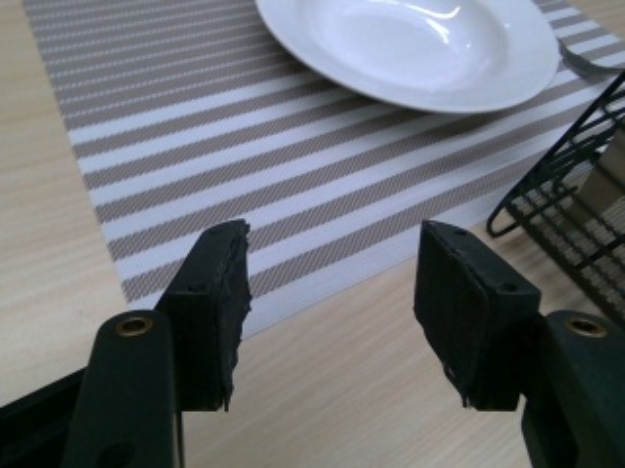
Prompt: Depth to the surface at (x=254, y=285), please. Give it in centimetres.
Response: about 20.1 cm

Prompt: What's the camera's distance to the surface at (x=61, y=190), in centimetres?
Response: about 21.1 cm

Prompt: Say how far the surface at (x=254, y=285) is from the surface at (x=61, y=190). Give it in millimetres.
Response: about 111 mm

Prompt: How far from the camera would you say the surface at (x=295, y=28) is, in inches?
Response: about 10.6 in

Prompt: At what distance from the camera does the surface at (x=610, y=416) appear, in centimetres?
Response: about 5.3 cm

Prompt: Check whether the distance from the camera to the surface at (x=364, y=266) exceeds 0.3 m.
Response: no

